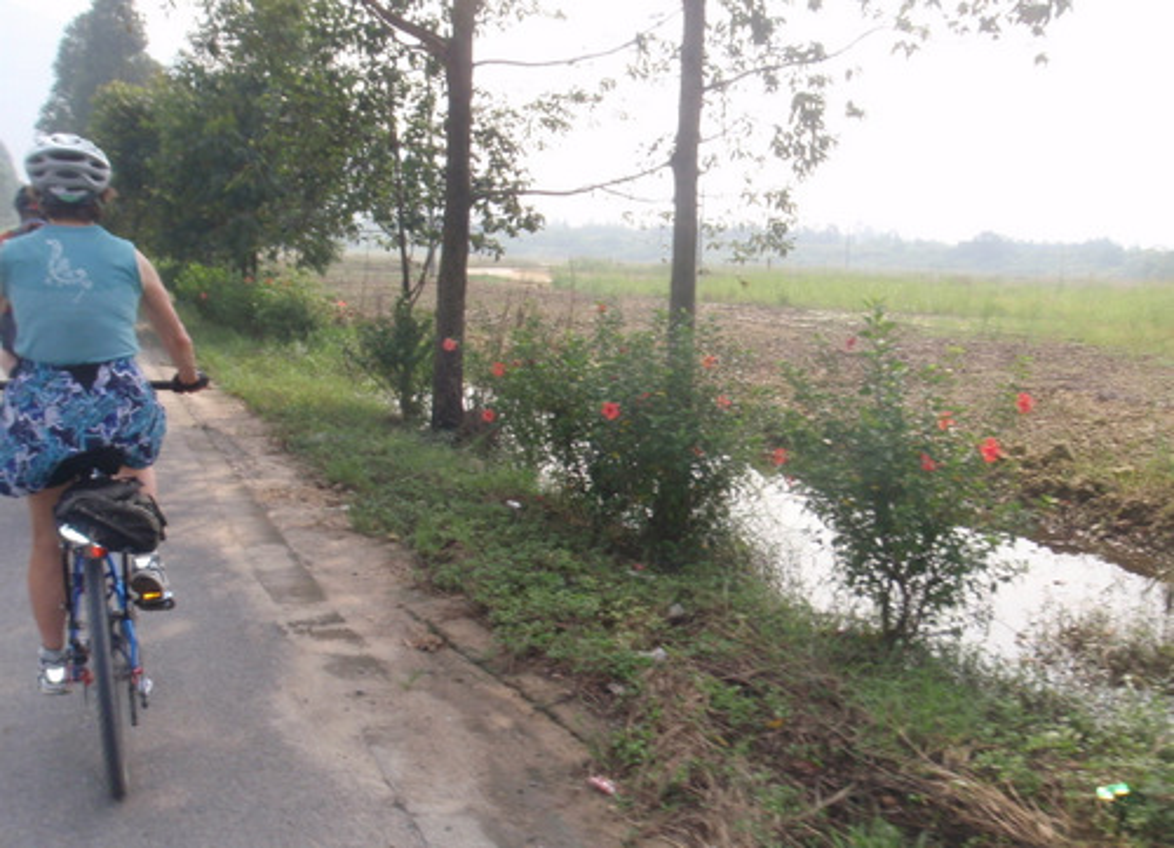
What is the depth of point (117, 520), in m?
3.19
